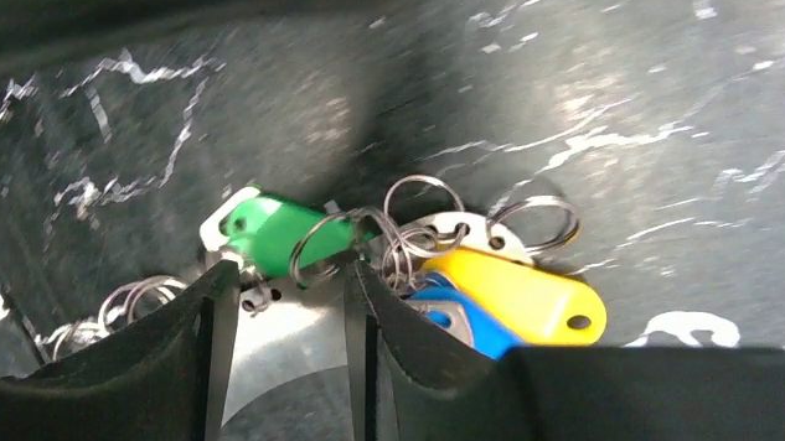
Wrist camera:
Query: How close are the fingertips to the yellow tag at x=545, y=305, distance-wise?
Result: ~68 millimetres
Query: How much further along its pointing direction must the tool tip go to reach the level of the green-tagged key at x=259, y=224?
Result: ~18 millimetres
